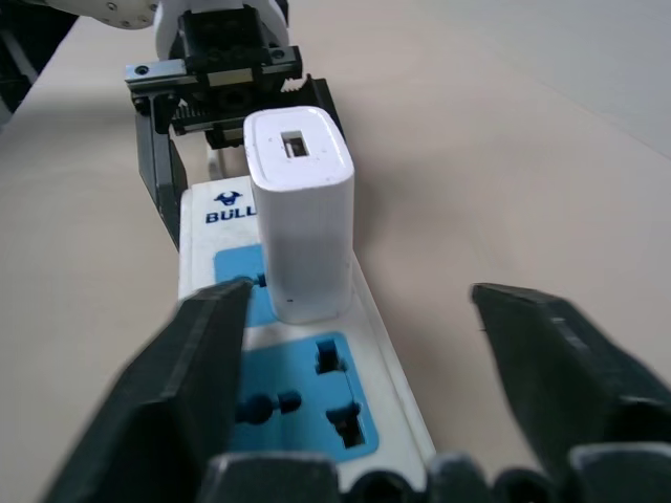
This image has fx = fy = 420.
Input: Please report the distance between the lens and the white charger. Report lengths in cm. Just the number.
Output: 9.9
Input: Nearer to camera: point (x=428, y=344), or point (x=157, y=147)?
Output: point (x=428, y=344)
